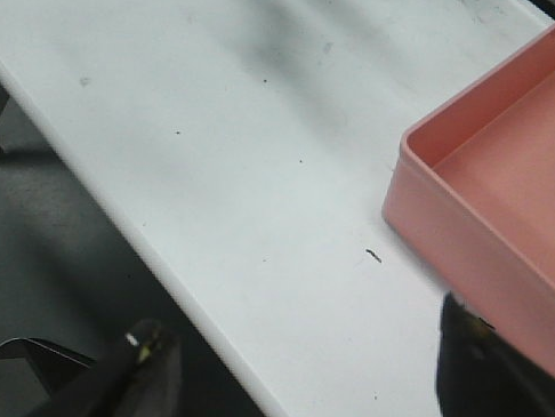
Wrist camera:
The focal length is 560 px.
How much more distant than the surface at 388,352 is the surface at 465,141?
=> 3.4 inches
I want the depth gap: how far behind the surface at 519,403 is the surface at 362,327?
=> 13.1 inches
Tell me the distance from the viewpoint to the surface at 294,86.
=> 20.1 inches
Estimate the real-world distance between the surface at 294,86 and the surface at 362,327.
=> 8.9 inches
does the camera sit more than 20 inches from the surface at 513,271
(Y/N)
=> N
Tell me how far into the scene the surface at 307,363 sits, measured from the camera.
=> 15.6 inches
